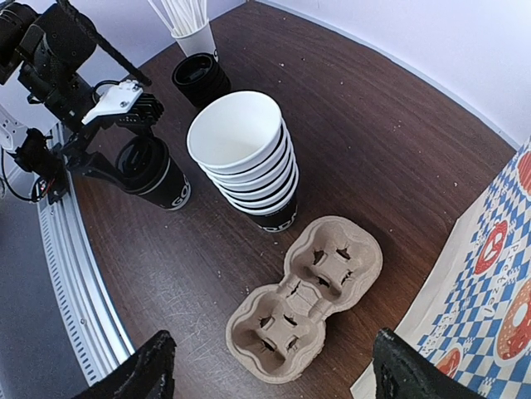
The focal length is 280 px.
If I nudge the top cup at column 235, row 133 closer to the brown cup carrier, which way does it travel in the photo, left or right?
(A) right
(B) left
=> (A) right
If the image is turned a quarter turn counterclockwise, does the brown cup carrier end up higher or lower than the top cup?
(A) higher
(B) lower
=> (A) higher
